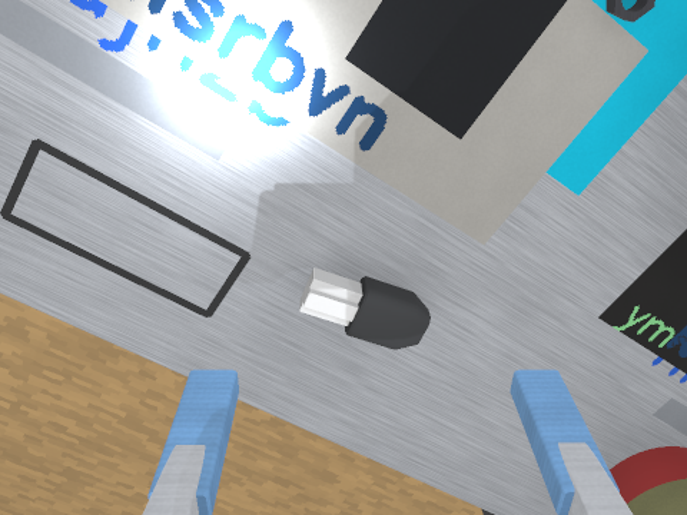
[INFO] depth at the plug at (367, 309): 6 inches
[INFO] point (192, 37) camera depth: 6 inches
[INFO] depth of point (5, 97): 6 inches
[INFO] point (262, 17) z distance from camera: 5 inches
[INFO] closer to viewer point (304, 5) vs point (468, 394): point (304, 5)
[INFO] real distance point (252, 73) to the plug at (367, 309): 3 inches
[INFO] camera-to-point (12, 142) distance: 6 inches
